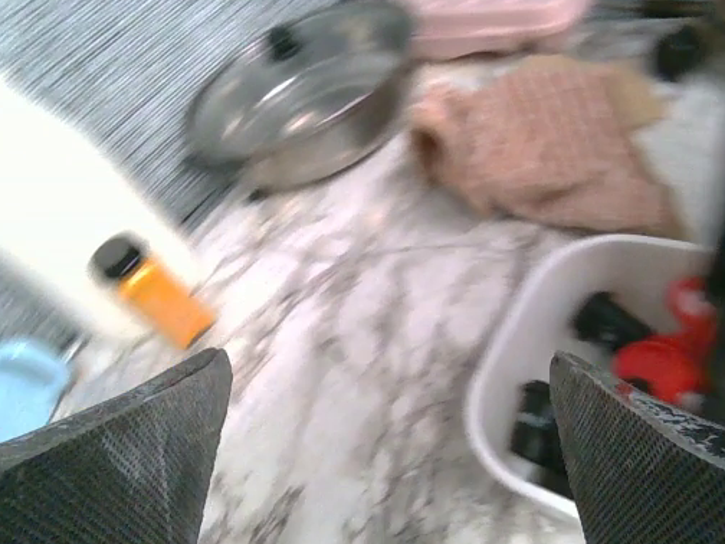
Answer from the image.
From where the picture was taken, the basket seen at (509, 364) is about 31.4 cm away.
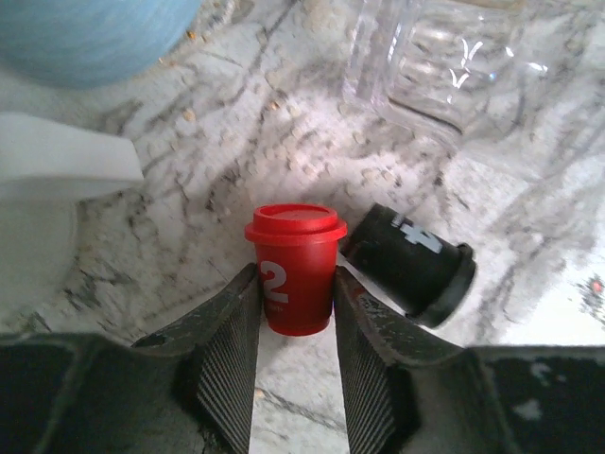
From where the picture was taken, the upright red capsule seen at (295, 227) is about 11.9 cm away.
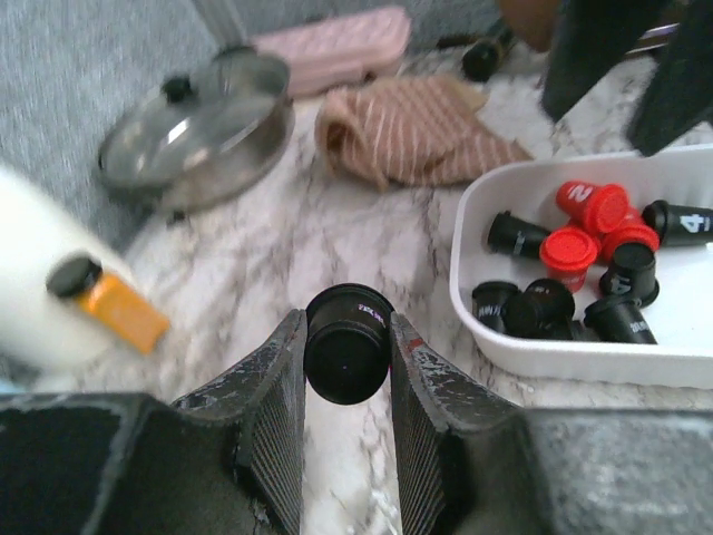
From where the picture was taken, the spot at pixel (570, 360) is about 25.1 cm away.
